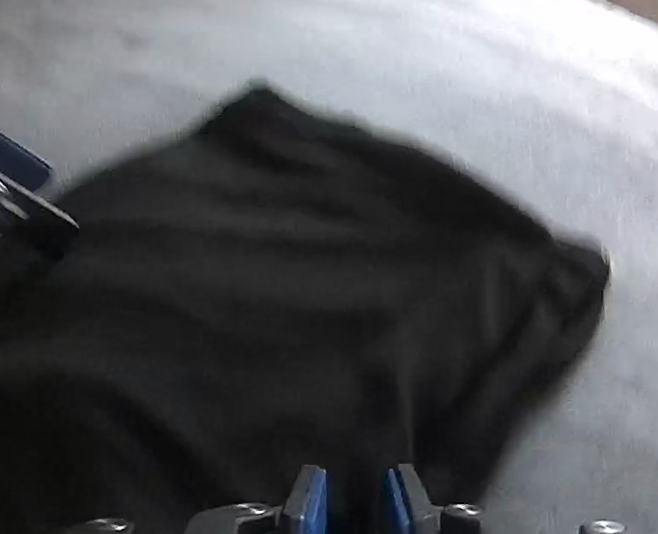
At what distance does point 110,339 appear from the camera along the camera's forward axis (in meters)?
0.204

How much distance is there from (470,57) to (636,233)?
292mm

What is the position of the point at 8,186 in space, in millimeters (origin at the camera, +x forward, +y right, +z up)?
(230, -126, 35)

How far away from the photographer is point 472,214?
0.271 meters

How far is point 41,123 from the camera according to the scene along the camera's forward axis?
0.388m

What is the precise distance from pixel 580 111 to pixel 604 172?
0.117 meters

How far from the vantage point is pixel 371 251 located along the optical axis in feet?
0.827

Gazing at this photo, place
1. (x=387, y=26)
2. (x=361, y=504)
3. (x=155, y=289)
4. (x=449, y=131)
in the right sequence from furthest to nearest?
(x=387, y=26)
(x=449, y=131)
(x=155, y=289)
(x=361, y=504)

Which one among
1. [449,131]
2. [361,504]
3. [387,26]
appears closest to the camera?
[361,504]

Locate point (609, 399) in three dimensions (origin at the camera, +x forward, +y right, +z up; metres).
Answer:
(0.236, 0.113, -0.051)

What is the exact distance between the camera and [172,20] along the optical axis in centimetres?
58.4

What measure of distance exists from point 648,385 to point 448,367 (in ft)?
0.319

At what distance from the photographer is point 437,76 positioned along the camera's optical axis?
51.1 centimetres

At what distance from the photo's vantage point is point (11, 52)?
1.648 feet

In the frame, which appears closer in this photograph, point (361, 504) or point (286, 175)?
point (361, 504)

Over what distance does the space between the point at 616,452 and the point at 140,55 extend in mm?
459

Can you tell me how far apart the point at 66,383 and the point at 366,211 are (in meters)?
0.144

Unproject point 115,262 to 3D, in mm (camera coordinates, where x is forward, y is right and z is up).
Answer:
(236, -82, 3)

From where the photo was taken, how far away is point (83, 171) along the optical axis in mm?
339

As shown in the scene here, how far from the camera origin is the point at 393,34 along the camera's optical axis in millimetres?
600

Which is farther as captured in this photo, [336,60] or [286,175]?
[336,60]

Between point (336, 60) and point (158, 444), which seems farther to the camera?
point (336, 60)

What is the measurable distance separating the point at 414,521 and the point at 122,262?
17.1cm
